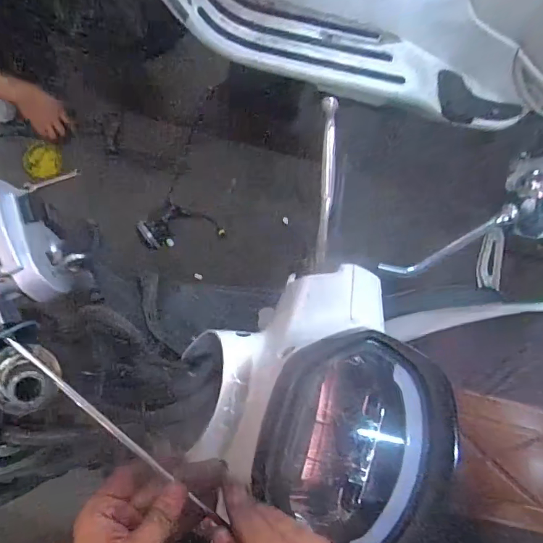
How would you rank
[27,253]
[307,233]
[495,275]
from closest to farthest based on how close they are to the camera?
1. [27,253]
2. [495,275]
3. [307,233]

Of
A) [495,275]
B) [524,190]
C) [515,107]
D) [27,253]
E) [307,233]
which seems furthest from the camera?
[307,233]

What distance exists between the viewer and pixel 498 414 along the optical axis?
1.314 ft

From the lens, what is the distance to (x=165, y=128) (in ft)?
3.800

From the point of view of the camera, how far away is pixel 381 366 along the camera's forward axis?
355mm

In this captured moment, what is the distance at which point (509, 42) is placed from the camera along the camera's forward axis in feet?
2.714

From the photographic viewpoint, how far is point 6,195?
0.262 meters

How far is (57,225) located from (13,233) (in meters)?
0.907

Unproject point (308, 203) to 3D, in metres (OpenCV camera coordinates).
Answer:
(0.076, -0.151, 1.067)

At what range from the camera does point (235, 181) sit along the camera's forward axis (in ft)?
3.737

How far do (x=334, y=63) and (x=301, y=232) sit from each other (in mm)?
352

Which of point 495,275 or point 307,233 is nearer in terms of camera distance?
point 495,275

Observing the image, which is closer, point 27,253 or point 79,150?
point 27,253

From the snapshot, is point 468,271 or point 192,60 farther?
point 192,60

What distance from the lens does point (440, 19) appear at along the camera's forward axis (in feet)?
2.814

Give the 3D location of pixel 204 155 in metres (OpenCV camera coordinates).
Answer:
(-0.186, -0.295, 1.160)

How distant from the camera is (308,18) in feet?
2.858

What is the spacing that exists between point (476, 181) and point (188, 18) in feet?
2.168

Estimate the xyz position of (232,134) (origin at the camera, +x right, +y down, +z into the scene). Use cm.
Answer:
(-10.9, -33.2, 112.4)

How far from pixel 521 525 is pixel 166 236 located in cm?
93.7

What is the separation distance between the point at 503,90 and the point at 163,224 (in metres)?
0.749

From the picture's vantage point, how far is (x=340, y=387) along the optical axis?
1.273ft

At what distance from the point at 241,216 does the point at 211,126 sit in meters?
0.235
